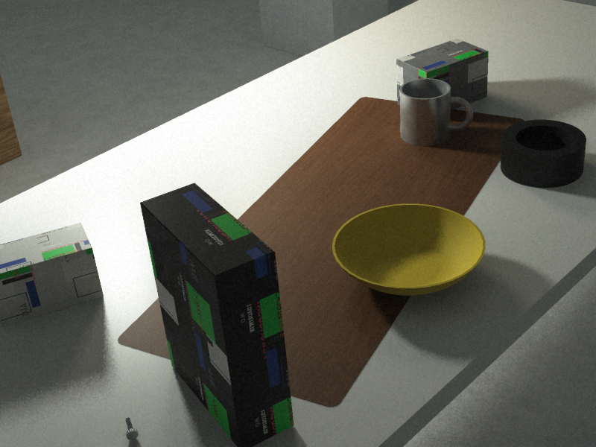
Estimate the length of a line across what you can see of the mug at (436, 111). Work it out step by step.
Real size ≈ 10.3 cm
Edges: (436, 79), (436, 144)
Apparent size = 144 - 79 = 65 px
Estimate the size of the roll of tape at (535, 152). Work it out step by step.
Real size ≈ 11.1 cm
Edges: (501, 151), (584, 155)
Apparent size = sqrt((584 - 501)^2 + (155 - 151)^2) = 83 px
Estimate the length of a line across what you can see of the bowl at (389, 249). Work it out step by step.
Real size ≈ 18.2 cm
Edges: (332, 249), (484, 249)
Apparent size = 484 - 332 = 152 px
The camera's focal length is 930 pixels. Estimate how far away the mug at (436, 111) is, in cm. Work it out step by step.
Distance = focal length * real size / apparent size = 930 * 10.3 / 65 = 147.4 cm
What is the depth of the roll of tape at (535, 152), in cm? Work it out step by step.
Distance = focal length * real size / apparent size = 930 * 11.1 / 83 = 124.4 cm
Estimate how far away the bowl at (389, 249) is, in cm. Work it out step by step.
Distance = focal length * real size / apparent size = 930 * 18.2 / 152 = 111.4 cm
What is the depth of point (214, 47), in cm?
377.3
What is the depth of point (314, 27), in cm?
349.9
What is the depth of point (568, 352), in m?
2.06
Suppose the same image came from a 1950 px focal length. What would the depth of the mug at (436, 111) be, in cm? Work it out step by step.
Distance = focal length * real size / apparent size = 1950 * 10.3 / 65 = 309.0 cm
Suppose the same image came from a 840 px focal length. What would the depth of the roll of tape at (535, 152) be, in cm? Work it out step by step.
Distance = focal length * real size / apparent size = 840 * 11.1 / 83 = 112.3 cm
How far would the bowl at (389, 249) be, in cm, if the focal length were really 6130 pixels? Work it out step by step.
Distance = focal length * real size / apparent size = 6130 * 18.2 / 152 = 734.0 cm
